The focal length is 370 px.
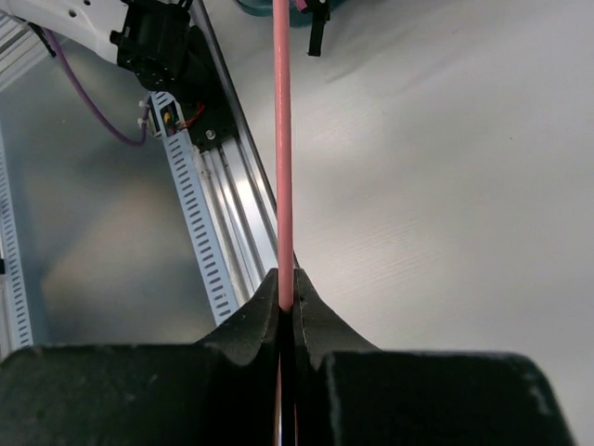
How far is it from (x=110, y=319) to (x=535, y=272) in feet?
1.818

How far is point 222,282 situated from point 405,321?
23.3 cm

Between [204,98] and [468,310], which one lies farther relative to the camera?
[204,98]

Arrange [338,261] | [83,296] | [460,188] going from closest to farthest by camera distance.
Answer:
[460,188] → [338,261] → [83,296]

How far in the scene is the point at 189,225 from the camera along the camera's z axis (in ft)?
1.671

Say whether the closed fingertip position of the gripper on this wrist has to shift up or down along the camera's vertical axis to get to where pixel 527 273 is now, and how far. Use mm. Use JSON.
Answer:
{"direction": "down", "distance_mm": 27}

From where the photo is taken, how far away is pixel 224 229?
1.607 ft

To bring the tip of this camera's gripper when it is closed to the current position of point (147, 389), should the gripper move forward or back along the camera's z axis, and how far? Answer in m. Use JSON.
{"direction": "back", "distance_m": 0.118}

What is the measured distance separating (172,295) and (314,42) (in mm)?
378

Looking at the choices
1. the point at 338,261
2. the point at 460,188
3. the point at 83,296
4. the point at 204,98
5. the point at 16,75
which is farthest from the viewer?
the point at 16,75

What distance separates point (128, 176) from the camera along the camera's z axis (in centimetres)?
57.0

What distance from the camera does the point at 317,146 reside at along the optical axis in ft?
1.505

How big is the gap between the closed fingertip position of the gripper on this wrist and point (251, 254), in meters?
0.325

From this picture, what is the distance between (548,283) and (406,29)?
328mm

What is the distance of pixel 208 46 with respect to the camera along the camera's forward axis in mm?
542

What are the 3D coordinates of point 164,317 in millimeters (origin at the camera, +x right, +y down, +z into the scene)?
(-185, 128, 507)

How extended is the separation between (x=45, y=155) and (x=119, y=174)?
0.188 m

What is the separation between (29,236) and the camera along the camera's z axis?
631 mm

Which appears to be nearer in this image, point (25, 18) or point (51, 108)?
point (25, 18)

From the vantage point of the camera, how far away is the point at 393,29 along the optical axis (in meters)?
0.445

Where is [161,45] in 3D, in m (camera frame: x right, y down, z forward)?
(-0.151, -0.201, 0.403)

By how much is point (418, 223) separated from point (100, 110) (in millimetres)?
550

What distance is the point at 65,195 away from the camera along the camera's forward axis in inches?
24.21

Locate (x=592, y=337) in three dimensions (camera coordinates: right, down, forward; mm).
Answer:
(273, 103, 332)

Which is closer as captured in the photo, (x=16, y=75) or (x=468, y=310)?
(x=468, y=310)

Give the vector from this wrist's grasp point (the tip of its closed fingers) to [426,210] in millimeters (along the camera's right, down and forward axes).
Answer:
(147, -37, 252)

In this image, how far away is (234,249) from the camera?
48.0 centimetres
